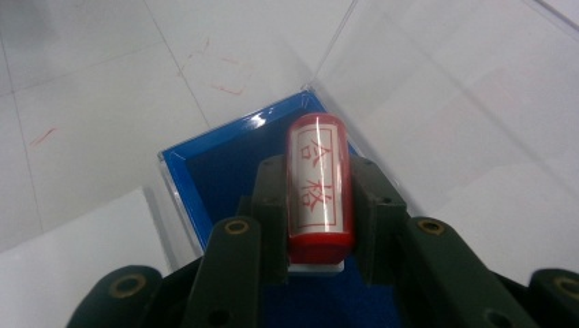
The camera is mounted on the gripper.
Give the depth of the red stamp seen at x=318, y=185 relative to the camera. (in cm)
=> 8.8cm.
Give the depth of the spot at x=25, y=45 relative to the camera. (in cm)
=> 18.9cm.
Give the depth of the spot at x=526, y=193 relative to the camera. (in cm)
=> 15.6cm.
